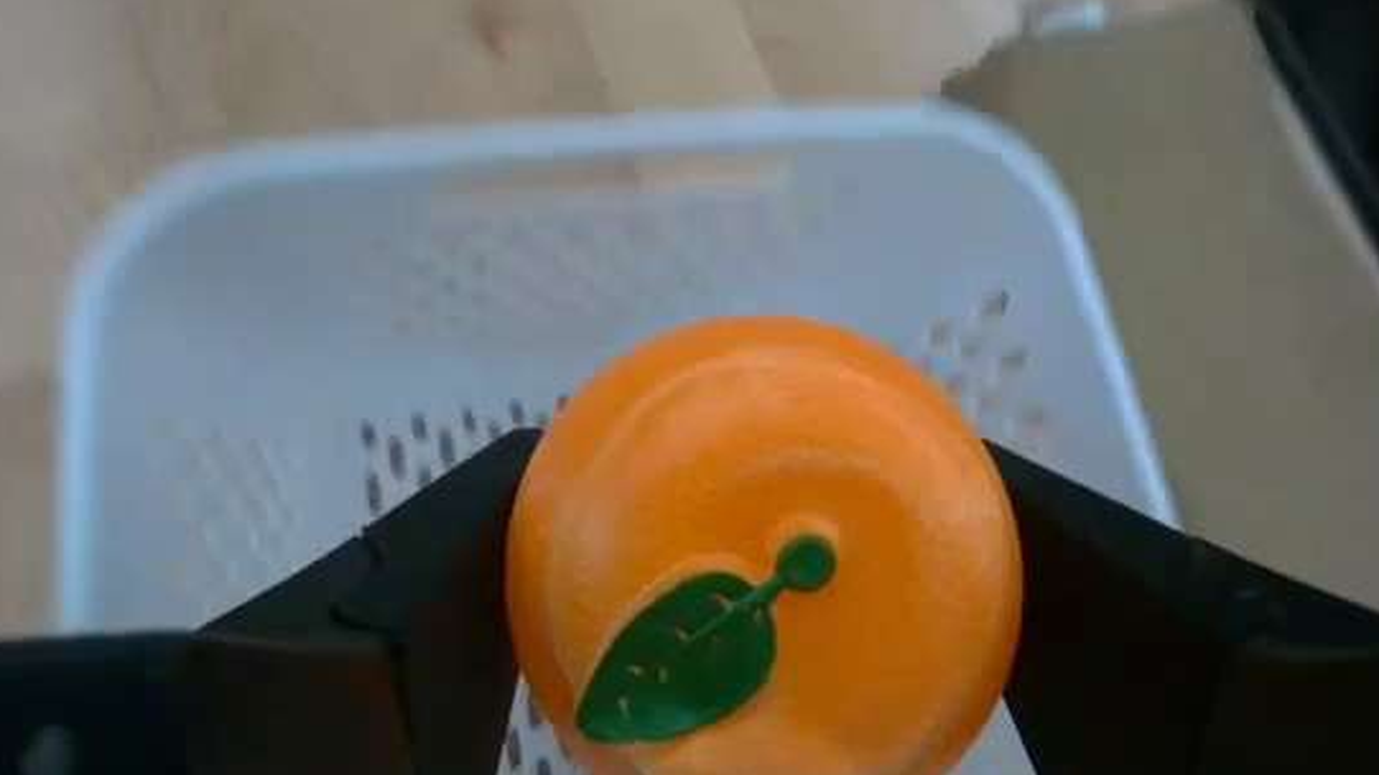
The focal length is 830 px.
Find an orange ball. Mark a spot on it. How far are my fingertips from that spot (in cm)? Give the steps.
Where the fingertips would meet: pixel (758, 479), depth ≈ 11.0 cm
Orange ball: pixel (758, 437), depth ≈ 7.3 cm
Forward = object depth - fingertip depth = 7.3 - 11.0 = -3.7 cm
Right of the fingertips ≈ -0.3 cm
Down from the fingertips ≈ -1.0 cm
Straight-line distance = sqrt(forward^2 + right^2 + down^2) = sqrt((-3.7)^2 + (-0.3)^2 + (-1.0)^2) = 3.8 cm
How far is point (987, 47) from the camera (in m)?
0.250
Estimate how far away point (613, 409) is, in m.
0.076
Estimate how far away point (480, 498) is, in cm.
8.4
